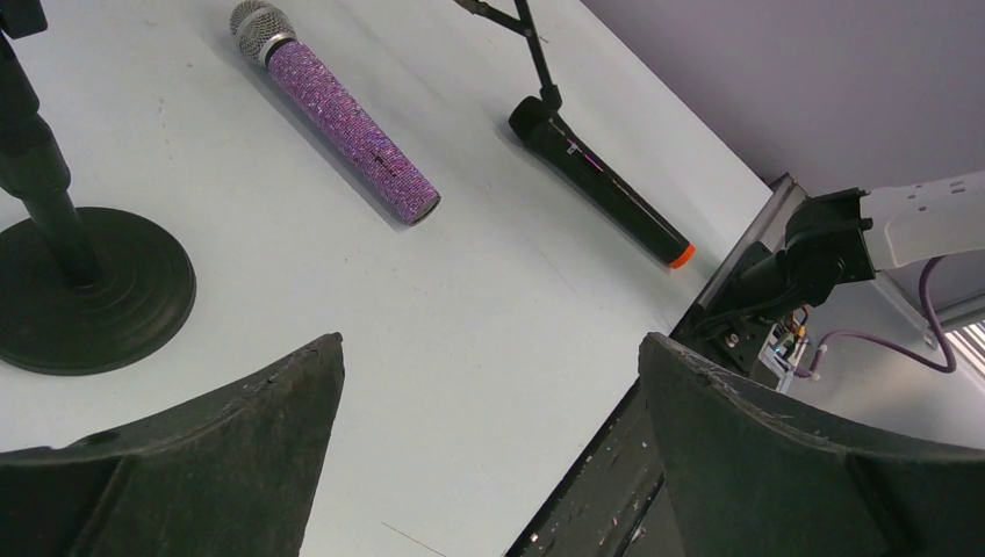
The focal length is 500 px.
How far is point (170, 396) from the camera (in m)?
0.299
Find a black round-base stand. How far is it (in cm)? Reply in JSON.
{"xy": [77, 331], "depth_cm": 28.2}
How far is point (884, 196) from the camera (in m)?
0.442
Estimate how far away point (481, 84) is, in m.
0.567
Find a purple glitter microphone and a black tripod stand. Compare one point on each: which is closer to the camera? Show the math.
Purple glitter microphone: at (261, 28), depth ≈ 41.8 cm
Black tripod stand: at (96, 275), depth ≈ 29.2 cm
Depths: 29.2 < 41.8
Closer to the camera: black tripod stand
